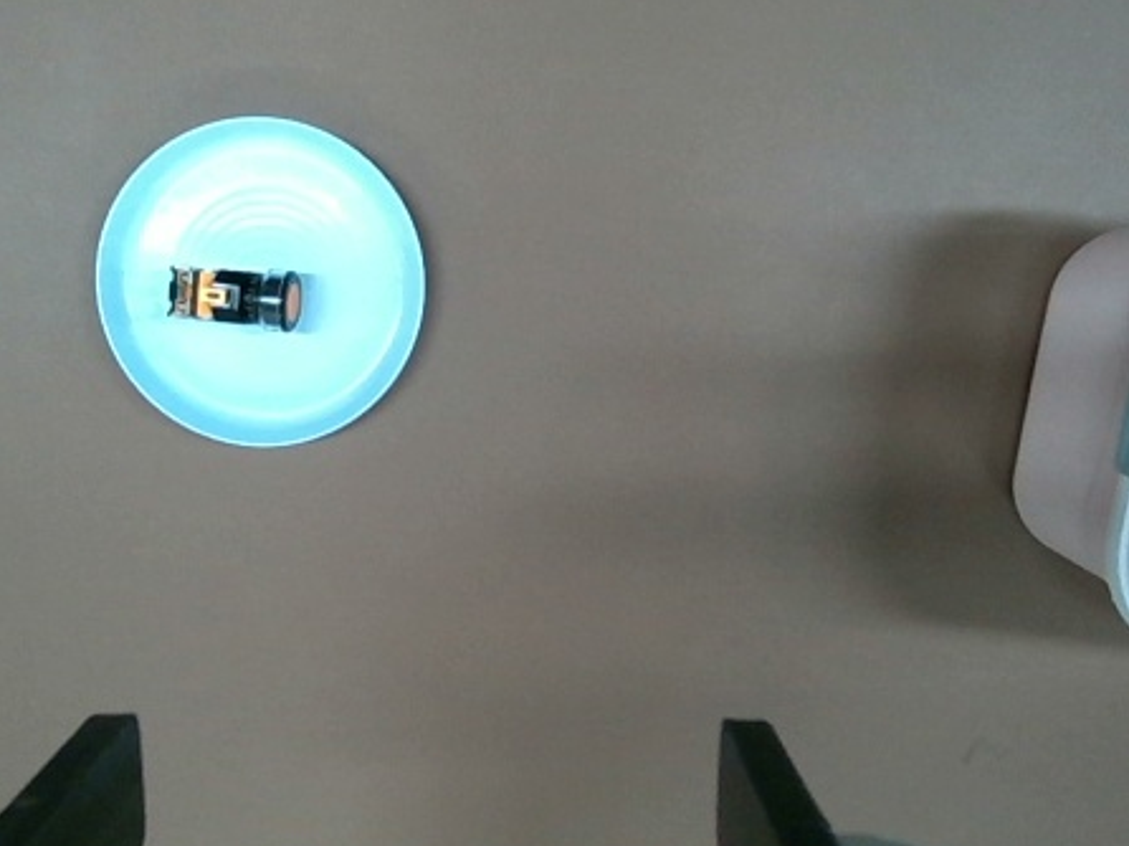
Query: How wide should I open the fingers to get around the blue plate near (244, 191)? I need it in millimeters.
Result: Somewhere near 186 millimeters.
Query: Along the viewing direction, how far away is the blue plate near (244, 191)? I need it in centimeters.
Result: 56.2 centimeters from the camera.
